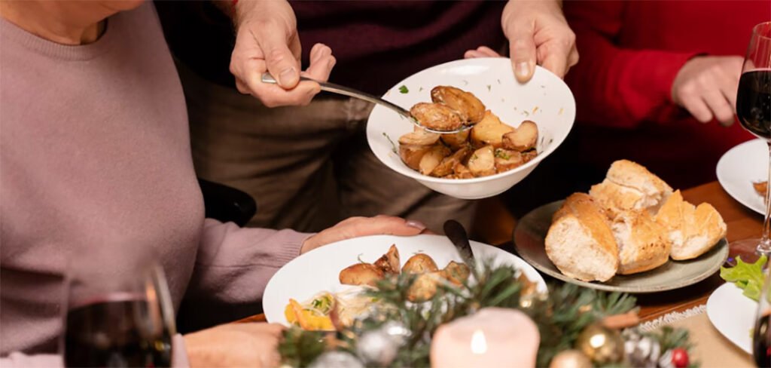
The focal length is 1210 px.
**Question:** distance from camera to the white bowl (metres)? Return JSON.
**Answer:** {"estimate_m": 1.28}

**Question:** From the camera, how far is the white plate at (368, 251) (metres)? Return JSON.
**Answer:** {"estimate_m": 1.21}

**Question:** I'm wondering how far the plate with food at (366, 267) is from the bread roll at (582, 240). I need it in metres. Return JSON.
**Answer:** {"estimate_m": 0.21}

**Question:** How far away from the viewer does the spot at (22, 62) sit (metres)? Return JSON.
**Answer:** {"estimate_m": 1.17}

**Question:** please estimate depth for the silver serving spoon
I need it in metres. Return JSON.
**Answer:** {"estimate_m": 1.21}

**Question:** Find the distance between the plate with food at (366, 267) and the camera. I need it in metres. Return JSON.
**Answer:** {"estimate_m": 1.16}

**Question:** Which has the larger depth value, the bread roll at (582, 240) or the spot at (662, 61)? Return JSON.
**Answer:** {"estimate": "spot at (662, 61)"}

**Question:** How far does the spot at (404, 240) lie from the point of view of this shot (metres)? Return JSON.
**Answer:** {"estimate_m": 1.22}

